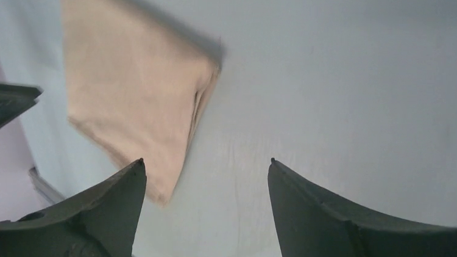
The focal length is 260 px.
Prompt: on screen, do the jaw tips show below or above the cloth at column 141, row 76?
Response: below

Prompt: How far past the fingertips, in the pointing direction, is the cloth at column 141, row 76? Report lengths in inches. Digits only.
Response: 6.8

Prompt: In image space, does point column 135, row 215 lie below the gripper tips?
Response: yes

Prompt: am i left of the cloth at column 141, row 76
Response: no

